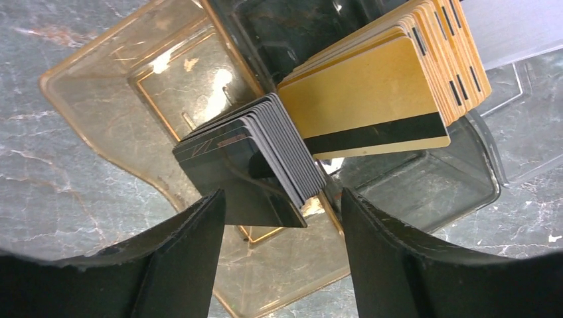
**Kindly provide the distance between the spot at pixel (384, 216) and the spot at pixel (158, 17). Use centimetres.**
about 16.8 cm

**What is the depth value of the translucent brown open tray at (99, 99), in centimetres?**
about 18.3 cm

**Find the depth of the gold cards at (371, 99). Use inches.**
about 5.5 in

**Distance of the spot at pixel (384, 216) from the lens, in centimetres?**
about 10.4 cm

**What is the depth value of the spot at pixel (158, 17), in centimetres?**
about 17.0 cm

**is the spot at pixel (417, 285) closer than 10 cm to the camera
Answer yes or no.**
yes

